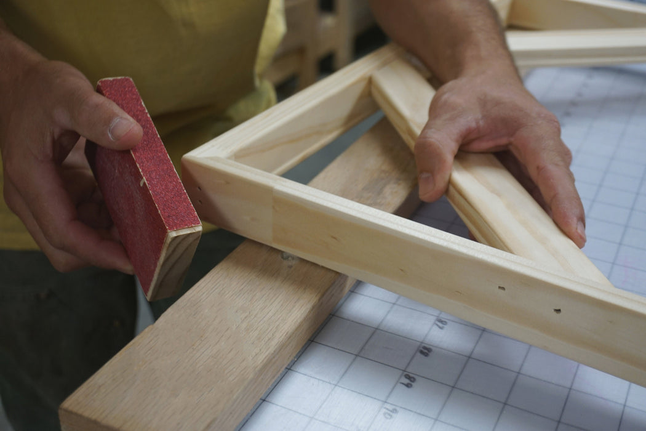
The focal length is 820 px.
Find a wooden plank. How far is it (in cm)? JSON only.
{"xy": [482, 183], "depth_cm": 56.0}
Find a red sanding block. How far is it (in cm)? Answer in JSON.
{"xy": [145, 199], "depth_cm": 48.6}
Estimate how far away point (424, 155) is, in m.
0.56
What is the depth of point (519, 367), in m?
0.49
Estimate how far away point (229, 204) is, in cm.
55.0
